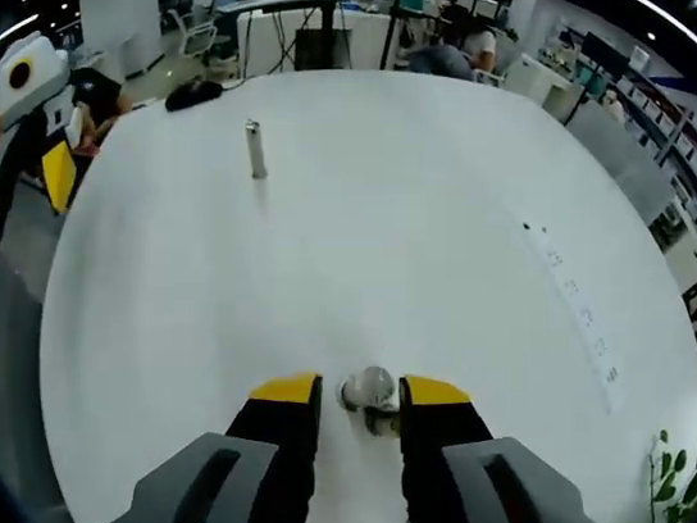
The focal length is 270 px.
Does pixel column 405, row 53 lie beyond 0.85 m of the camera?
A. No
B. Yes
B.
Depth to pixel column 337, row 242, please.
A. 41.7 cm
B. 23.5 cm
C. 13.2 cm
B.
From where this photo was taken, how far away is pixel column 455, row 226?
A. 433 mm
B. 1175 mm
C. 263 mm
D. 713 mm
C.
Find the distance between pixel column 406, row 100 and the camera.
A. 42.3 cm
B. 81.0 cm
A.
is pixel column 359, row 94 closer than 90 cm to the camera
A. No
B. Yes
B.
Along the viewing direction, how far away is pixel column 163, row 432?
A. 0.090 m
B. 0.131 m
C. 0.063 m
B.
